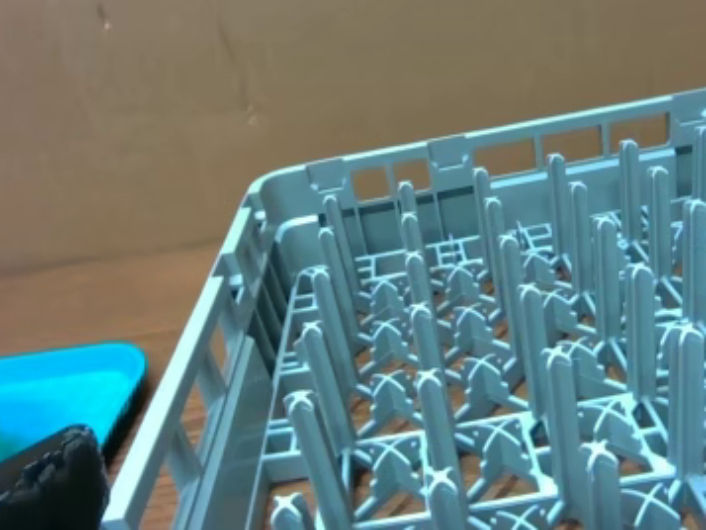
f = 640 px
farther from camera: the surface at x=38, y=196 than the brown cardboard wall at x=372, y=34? yes
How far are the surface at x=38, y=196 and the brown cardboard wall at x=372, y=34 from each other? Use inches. 14.7 in
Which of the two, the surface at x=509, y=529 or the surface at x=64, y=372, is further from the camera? the surface at x=64, y=372
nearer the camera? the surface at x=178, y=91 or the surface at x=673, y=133 the surface at x=673, y=133
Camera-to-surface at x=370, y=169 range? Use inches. 19.7 in
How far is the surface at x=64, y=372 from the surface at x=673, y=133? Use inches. 19.3 in
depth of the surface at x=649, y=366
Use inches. 12.1 in
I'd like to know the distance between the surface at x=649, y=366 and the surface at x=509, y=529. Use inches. 4.3 in
